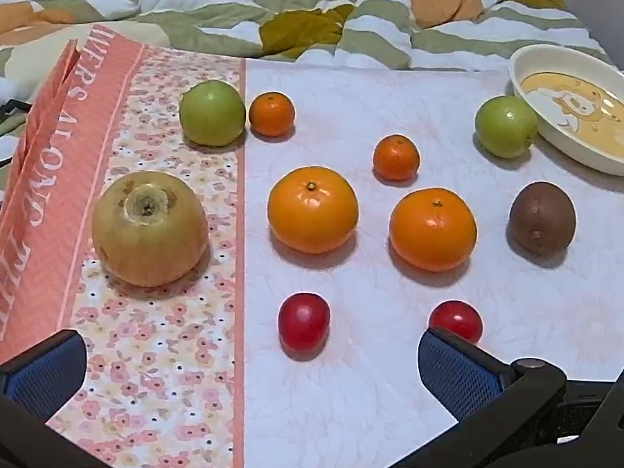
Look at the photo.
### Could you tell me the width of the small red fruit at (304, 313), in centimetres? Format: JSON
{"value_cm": 2.8}

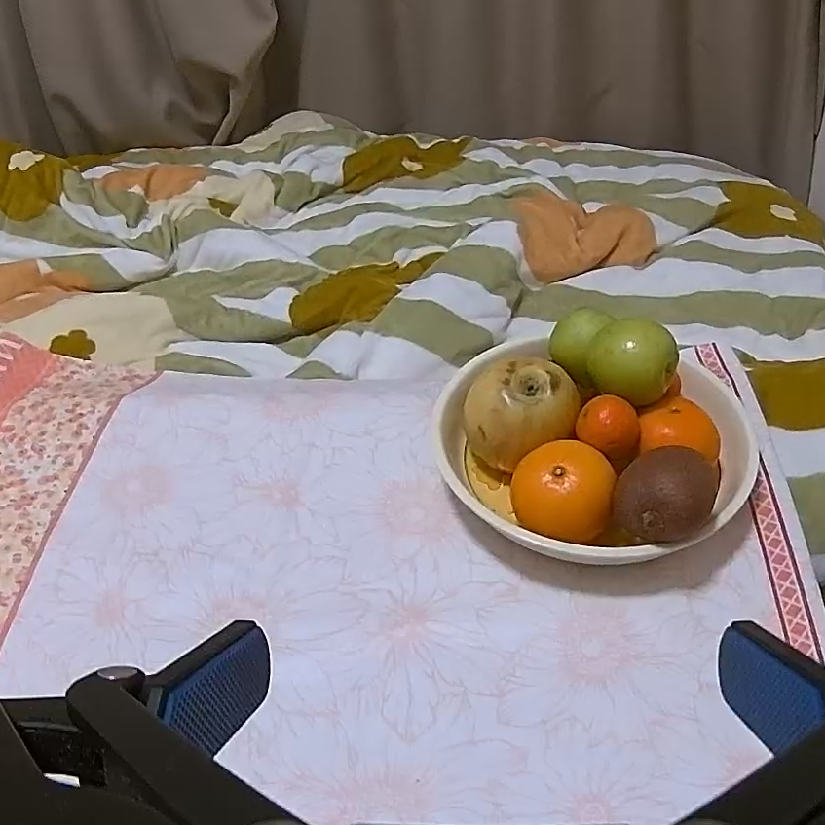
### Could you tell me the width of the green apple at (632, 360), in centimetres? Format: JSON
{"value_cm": 5.2}

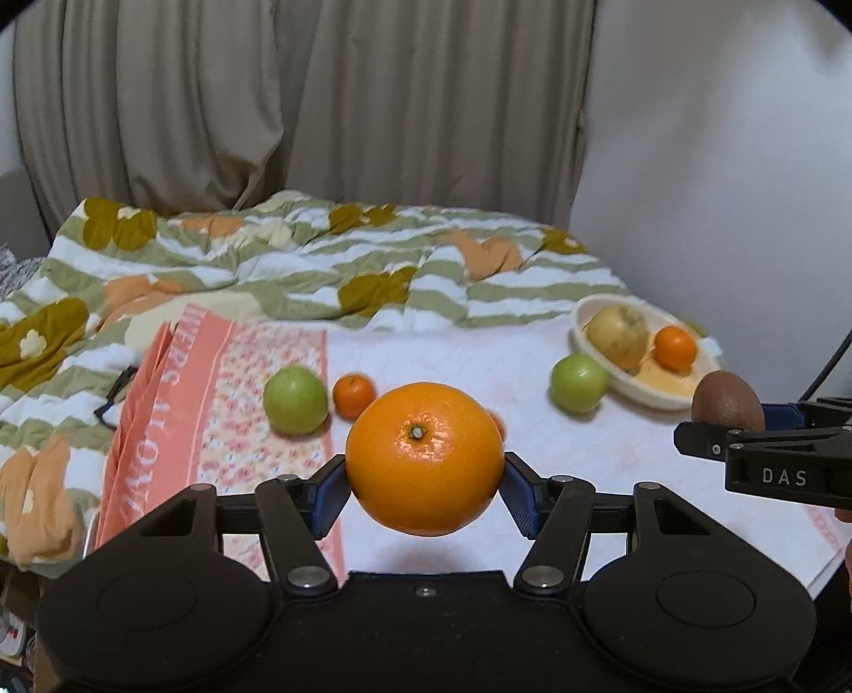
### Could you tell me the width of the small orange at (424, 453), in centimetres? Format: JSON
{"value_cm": 5.2}

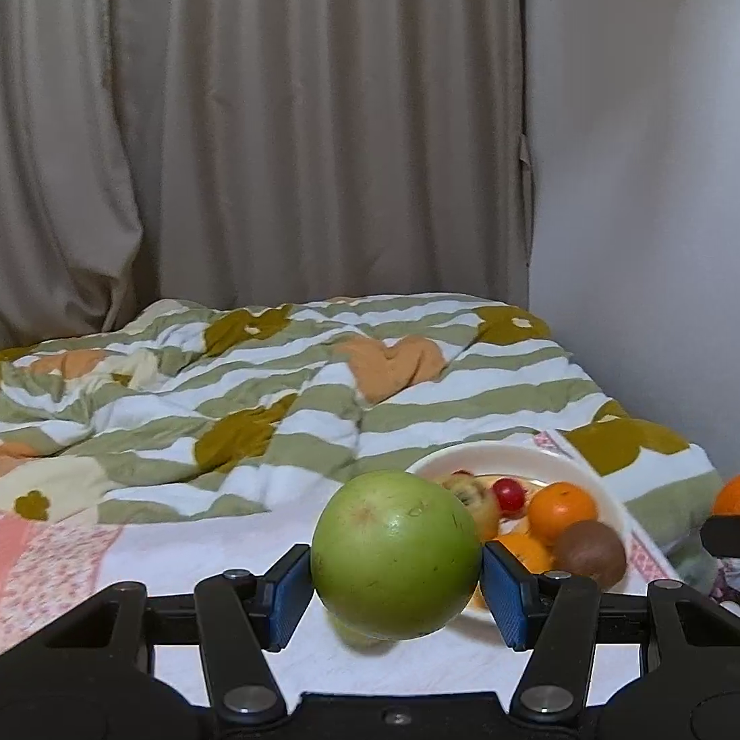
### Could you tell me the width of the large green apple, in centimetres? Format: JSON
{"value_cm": 4.8}

